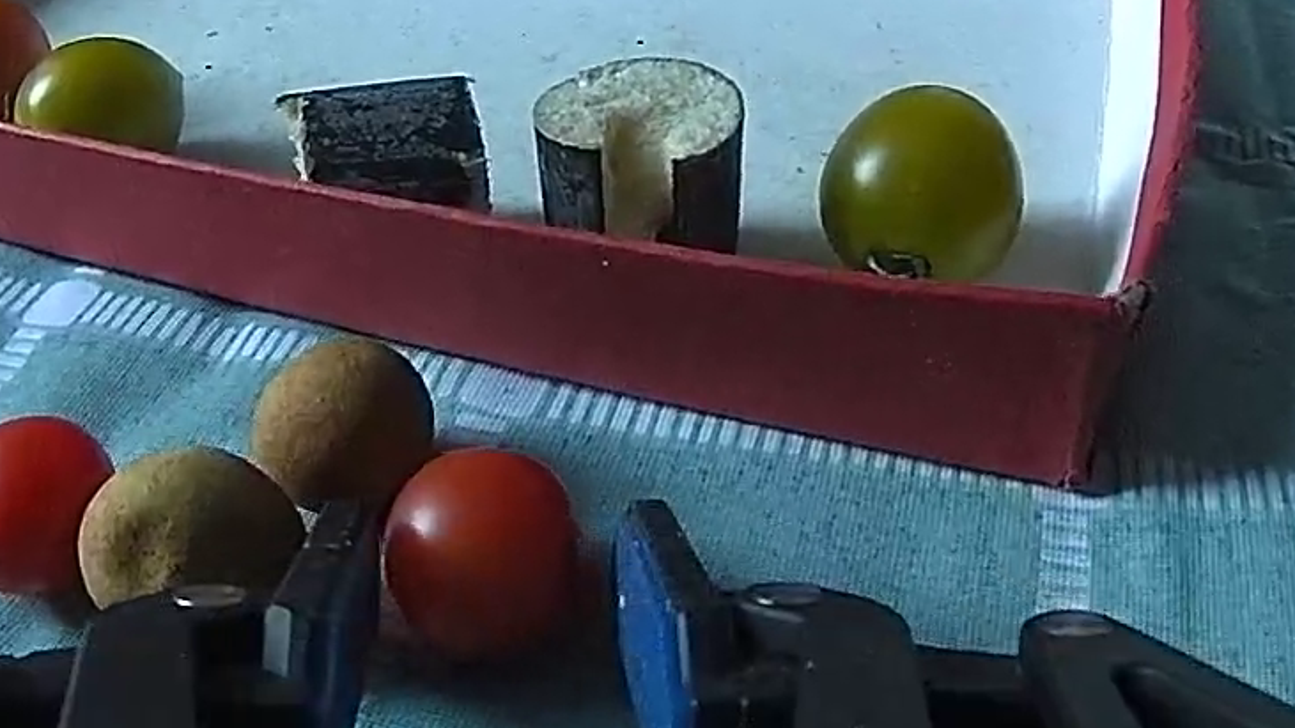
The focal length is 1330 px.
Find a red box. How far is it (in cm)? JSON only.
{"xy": [422, 278], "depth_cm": 20.6}
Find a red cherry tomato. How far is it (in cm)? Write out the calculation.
Location: (484, 553)
Edges: (482, 447), (482, 663)
Size in pixels = 663 - 447 = 216 px
True size ~ 2.8 cm
Depth = focal length * true size / size in pixels = 1330 * 2.8 / 216 = 17.2 cm
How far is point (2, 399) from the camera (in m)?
0.22
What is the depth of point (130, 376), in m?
0.22
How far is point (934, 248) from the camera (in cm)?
20.3
